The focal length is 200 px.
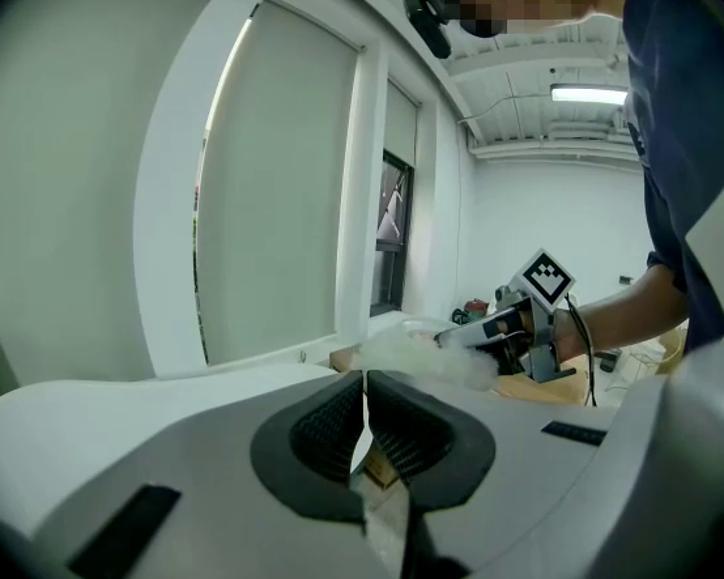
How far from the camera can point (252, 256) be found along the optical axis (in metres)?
0.839

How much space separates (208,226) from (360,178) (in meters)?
0.813

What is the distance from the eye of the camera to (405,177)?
1.658 metres

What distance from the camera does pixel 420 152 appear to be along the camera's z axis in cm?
156.2

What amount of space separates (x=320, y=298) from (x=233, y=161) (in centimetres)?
84.9

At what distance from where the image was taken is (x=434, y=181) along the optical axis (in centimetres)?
153.8

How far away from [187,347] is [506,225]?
3342mm

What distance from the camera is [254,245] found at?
82.9 cm

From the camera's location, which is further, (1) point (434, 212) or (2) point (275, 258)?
(1) point (434, 212)

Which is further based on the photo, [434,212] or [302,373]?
[434,212]

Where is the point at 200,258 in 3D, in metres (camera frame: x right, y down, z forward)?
(-0.663, -0.120, 0.675)

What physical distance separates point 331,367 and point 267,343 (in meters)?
0.371

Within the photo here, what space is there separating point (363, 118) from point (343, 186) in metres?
0.447

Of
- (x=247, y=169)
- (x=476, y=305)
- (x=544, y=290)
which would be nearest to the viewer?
(x=544, y=290)

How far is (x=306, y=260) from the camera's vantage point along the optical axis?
1.050m

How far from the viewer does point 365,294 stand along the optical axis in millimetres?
1164

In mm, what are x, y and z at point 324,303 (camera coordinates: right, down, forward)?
(-229, 90, 1208)

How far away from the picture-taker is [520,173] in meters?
2.040

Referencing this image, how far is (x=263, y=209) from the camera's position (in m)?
0.817

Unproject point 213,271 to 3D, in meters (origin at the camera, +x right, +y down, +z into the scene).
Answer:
(-0.631, -0.070, 0.726)

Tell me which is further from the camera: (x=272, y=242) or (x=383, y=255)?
(x=383, y=255)

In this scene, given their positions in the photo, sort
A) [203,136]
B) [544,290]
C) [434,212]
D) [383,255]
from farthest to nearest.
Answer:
[383,255] > [434,212] > [203,136] > [544,290]

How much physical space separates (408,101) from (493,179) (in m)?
1.756
